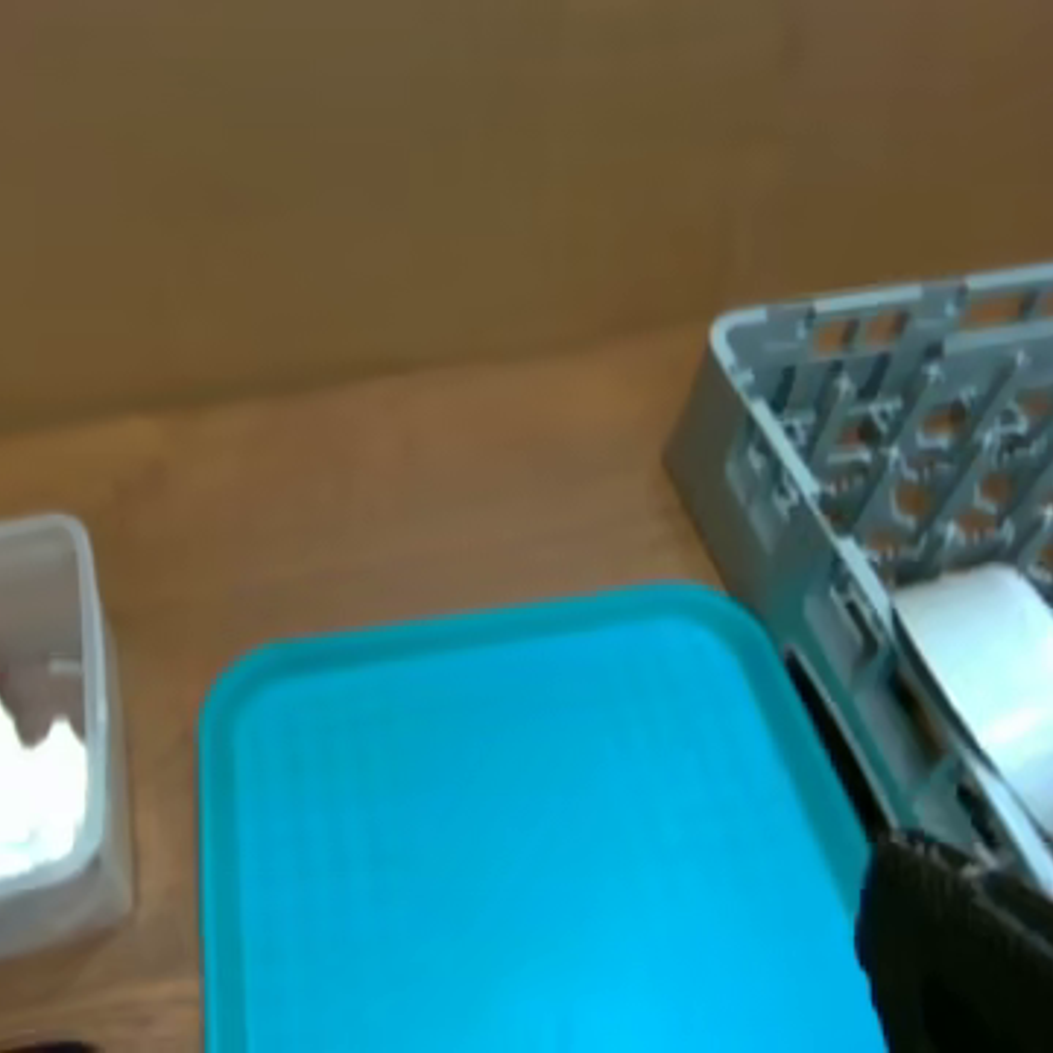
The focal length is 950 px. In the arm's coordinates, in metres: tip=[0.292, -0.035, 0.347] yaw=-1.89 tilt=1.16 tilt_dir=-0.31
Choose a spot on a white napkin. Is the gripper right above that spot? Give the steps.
White napkin: at (16, 791)
Spot straight below the gripper: below the picture
Offset right in the picture ≈ -0.188 m
Offset up in the picture ≈ 0.154 m
Picture right, in the arm's axes = (cos(yaw), sin(yaw)) = (cos(-1.89), sin(-1.89)) = (-0.314, -0.949)
Picture up, in the arm's axes = (-sin(yaw), cos(yaw)) = (0.949, -0.314)
Move = offset right × picture right + offset up × picture up = -0.188 × (-0.314, -0.949) + 0.154 × (0.949, -0.314) = (0.205, 0.130) m
New position = tip + move = (0.292, -0.035) + (0.205, 0.130) = (0.497, 0.095) m
Distance to move = √(0.205² + 0.130²) = 0.243 m
Lined up (within 0.02 m)? 0.243 ≥ 0.02, so no
